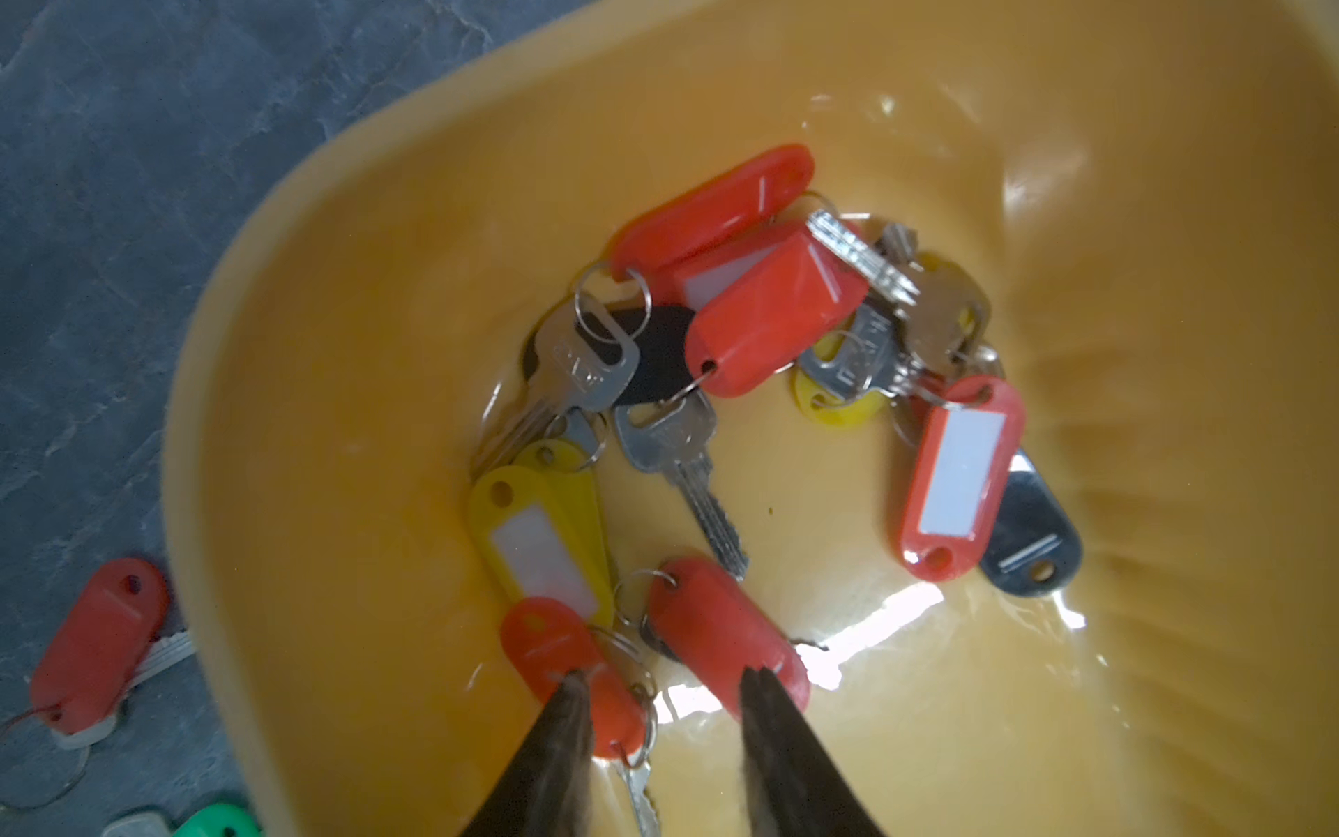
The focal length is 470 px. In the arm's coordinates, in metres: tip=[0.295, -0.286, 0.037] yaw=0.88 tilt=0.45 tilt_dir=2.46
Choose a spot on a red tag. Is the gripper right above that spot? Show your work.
Red tag: at (551, 646)
Spot straight below the gripper: (666, 636)
Gap right in the picture ~ -0.028 m
Gap up in the picture ~ -0.001 m
Picture right, in the arm's axes = (cos(yaw), sin(yaw)) = (cos(0.88), sin(0.88)) = (0.637, 0.771)
Picture up, in the arm's axes = (-sin(yaw), cos(yaw)) = (-0.771, 0.637)
Move = gap right * picture right + gap up * picture up = -0.028 * (0.637, 0.771) + (-0.001) * (-0.771, 0.637) = (-0.017, -0.022) m
New position = tip + move = (0.295, -0.286) + (-0.017, -0.022) = (0.278, -0.308) m
Distance to move = sqrt((-0.017)**2 + (-0.022)**2) = 0.028 m
Lined up (within 0.02 m)? 0.028 >= 0.02, so no
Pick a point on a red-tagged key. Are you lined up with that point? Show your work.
Red-tagged key: at (708, 620)
Spot straight below the gripper: (666, 636)
Gap right in the picture ~ 0.011 m
Gap up in the picture ~ 0.004 m
Picture right, in the arm's axes = (cos(yaw), sin(yaw)) = (cos(0.88), sin(0.88)) = (0.637, 0.771)
Picture up, in the arm's axes = (-sin(yaw), cos(yaw)) = (-0.771, 0.637)
Move = gap right * picture right + gap up * picture up = 0.011 * (0.637, 0.771) + 0.004 * (-0.771, 0.637) = (0.004, 0.011) m
New position = tip + move = (0.295, -0.286) + (0.004, 0.011) = (0.299, -0.275) m
Distance to move = sqrt(0.004**2 + 0.011**2) = 0.012 m
Lined up (within 0.02 m)? 0.012 < 0.02, so yes
